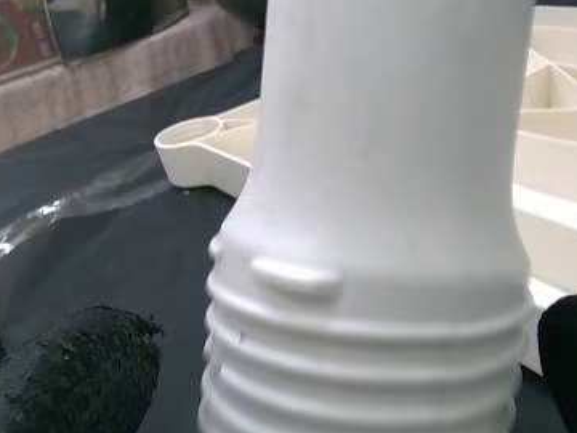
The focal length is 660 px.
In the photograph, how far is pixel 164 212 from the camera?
0.51m

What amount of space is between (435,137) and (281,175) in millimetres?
17

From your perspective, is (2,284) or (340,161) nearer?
(340,161)

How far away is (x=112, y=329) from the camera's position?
3.50 inches

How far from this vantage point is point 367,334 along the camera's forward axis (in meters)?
0.07

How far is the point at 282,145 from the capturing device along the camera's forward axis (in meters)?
0.07

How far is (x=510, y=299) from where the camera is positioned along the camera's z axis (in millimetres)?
70

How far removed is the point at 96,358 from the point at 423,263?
42 mm

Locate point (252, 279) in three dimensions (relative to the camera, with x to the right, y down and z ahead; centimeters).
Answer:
(-0.4, 0.7, 7.2)

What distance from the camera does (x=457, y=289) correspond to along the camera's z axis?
0.223ft

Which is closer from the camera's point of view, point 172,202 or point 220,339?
point 220,339

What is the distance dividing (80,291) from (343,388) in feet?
1.28

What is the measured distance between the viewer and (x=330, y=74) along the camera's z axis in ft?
0.23

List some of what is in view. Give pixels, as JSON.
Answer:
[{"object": "thread", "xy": [363, 396]}]

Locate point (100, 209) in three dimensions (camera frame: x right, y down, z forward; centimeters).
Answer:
(-15.6, -0.5, 54.5)

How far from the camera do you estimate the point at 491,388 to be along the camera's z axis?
0.07 m
